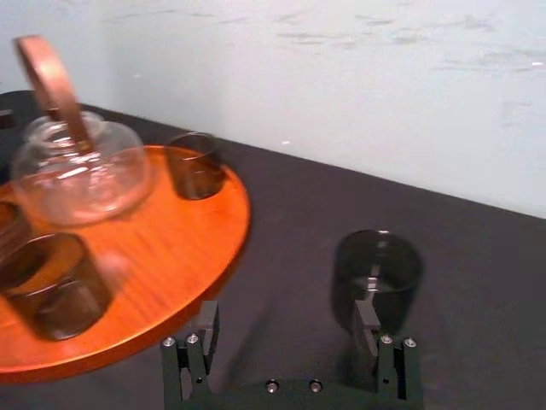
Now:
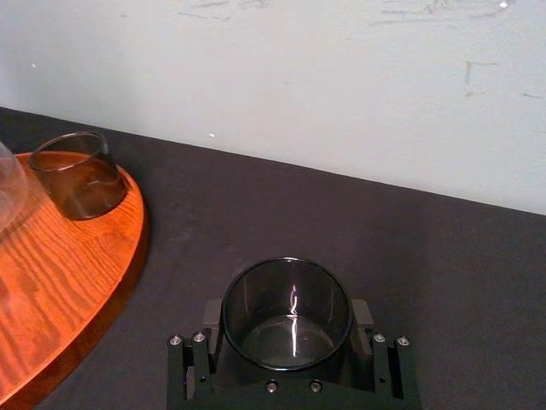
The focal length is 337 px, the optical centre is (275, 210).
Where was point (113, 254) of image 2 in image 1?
[225, 226]
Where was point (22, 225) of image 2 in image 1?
[146, 200]
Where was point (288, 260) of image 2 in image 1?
[379, 232]
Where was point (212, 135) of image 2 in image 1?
[286, 142]
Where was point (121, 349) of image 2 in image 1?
[244, 289]
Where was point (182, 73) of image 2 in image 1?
[271, 91]
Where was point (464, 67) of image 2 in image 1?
[503, 105]
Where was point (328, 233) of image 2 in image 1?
[387, 223]
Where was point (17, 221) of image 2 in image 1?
[142, 197]
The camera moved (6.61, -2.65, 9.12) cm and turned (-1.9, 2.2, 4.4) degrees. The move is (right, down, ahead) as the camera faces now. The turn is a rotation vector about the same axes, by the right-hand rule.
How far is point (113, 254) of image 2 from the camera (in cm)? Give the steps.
In image 1: (225, 226)
Lens distortion: small
Without the rotation = (225, 226) rotated by (1.9, -2.2, -4.4) degrees = (213, 219)
Parallax in x = 213 - 113 = 100 px
Pixels from centre = 213 - 275 = -62 px
Depth = (focal length * move right - pixels from centre * move ahead) / parallax = (337 * 6.61 - (-62) * 9.12) / 100 = (2227.57 - (-565.44)) / 100 = 2793.01 / 100 = 27.9 cm
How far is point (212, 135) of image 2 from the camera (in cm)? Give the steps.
In image 1: (286, 142)
Lens distortion: small
Without the rotation = (286, 142) rotated by (1.9, -2.2, -4.4) degrees = (267, 130)
Parallax in x = 267 - 212 = 55 px
Pixels from centre = 267 - 275 = -8 px
Depth = (focal length * move right - pixels from centre * move ahead) / parallax = (337 * 6.61 - (-8) * 9.12) / 55 = (2227.57 - (-72.96)) / 55 = 2300.53 / 55 = 41.8 cm
